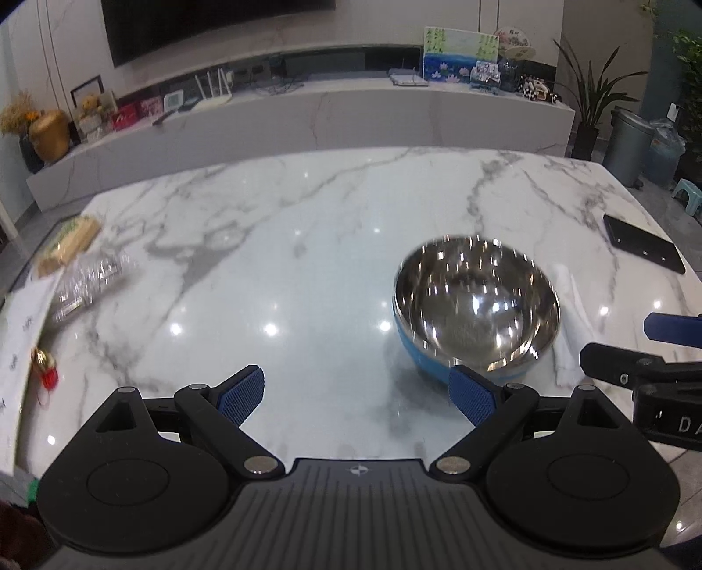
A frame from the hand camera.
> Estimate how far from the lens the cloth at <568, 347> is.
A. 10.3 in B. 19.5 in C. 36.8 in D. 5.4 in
A
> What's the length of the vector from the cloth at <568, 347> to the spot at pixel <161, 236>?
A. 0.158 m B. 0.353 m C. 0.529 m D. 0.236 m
C
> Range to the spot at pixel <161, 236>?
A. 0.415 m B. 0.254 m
A
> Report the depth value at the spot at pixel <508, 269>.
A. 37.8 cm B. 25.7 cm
B
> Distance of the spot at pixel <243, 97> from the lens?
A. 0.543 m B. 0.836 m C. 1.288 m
C
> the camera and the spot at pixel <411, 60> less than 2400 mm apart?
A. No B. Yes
B
